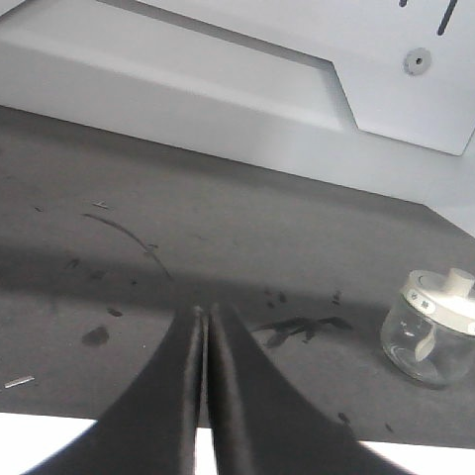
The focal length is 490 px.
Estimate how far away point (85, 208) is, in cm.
59.8
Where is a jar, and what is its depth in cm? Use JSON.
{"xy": [439, 322], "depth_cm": 42.2}
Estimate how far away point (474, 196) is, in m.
1.043
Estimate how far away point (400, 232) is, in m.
0.899
